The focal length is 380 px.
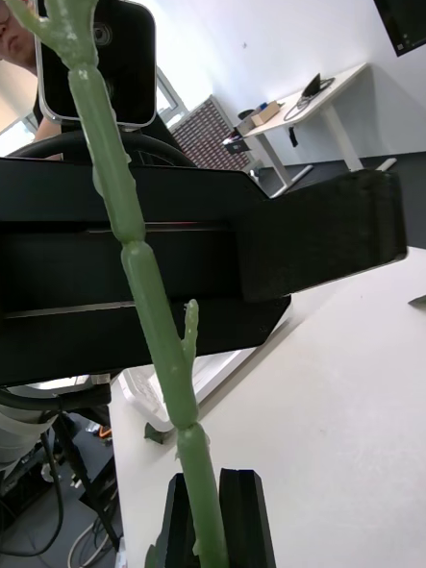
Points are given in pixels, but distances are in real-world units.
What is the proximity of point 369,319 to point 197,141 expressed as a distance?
4039mm

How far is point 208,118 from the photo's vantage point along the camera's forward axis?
13.948ft

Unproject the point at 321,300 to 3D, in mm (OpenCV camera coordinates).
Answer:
(221, 34, 771)

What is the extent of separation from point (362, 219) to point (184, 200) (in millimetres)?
53

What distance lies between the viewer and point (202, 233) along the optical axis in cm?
12.0

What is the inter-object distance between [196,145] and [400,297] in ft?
13.219

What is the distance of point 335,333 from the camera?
2.199ft

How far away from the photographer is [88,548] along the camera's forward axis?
5.515 feet

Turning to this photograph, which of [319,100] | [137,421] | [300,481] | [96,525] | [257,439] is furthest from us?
[319,100]

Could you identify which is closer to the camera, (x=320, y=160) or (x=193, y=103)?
(x=320, y=160)

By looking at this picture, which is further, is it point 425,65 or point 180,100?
point 180,100

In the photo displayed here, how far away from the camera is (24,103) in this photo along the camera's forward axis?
3672 millimetres

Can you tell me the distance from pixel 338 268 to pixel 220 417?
0.631 meters

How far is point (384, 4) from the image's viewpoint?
5.200 feet

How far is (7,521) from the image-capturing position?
220.0cm

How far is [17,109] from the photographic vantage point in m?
3.662

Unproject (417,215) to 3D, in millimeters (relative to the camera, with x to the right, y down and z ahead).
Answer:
(1122, -374, 2083)

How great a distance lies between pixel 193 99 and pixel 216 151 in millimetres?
622

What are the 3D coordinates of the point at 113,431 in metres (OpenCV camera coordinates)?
(-0.231, 0.344, 0.867)

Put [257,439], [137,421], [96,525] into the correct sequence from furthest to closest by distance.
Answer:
1. [96,525]
2. [137,421]
3. [257,439]

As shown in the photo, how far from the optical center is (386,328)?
0.610 meters

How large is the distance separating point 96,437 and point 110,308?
87.24 inches

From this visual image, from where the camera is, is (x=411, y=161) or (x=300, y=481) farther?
(x=411, y=161)
